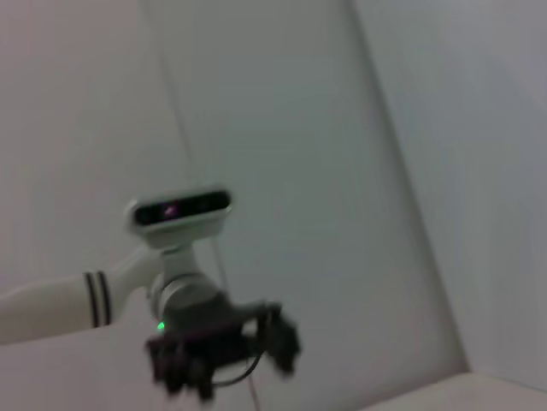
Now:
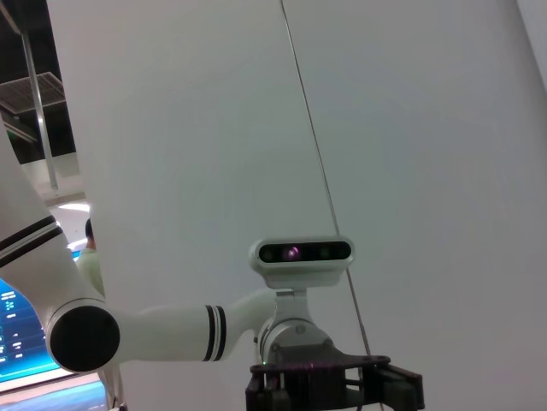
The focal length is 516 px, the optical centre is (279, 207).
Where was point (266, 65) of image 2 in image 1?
[130, 61]
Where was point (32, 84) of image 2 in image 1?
out of view
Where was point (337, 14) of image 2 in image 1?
[199, 16]
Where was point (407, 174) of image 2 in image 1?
[268, 170]
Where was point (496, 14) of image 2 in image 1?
[341, 28]
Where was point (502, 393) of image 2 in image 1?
[351, 362]
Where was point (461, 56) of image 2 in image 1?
[312, 64]
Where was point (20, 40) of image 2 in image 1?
out of view
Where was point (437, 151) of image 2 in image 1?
[294, 149]
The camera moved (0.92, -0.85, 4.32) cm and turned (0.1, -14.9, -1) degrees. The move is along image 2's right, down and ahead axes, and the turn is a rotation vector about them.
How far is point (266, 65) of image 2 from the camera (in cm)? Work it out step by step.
In image 1: (130, 61)
Lens distortion: small
Corrected for the turn = (130, 61) rotated by (-0.1, 14.9, 1) degrees = (271, 66)
Parallax in x = 271 − 266 = 5 px, too small to triangulate
Estimated depth ≈ 83.7 cm
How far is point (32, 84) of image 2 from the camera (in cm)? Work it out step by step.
In image 1: out of view, so can't triangulate
Estimated depth ≈ 261.3 cm
